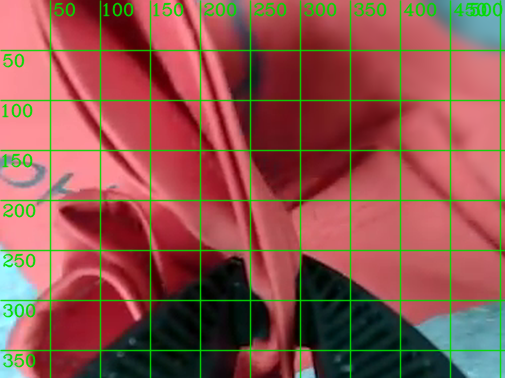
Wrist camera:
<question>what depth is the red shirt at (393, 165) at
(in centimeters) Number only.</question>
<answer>19.2</answer>
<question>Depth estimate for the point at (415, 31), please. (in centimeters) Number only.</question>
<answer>18.2</answer>
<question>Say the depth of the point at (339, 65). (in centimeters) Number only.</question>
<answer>18.8</answer>
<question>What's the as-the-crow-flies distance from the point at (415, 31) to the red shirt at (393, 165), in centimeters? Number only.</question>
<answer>4.3</answer>
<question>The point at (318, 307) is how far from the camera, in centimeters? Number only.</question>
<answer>10.6</answer>
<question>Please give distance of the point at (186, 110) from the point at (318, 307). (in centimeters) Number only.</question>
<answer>4.7</answer>
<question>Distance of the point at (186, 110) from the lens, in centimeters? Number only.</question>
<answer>12.3</answer>
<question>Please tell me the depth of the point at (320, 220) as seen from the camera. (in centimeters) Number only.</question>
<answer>20.0</answer>
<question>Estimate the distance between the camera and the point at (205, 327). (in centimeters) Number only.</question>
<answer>10.2</answer>
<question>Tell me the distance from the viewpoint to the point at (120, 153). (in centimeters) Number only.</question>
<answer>11.6</answer>
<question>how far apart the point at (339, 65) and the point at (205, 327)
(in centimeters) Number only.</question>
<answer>11.1</answer>
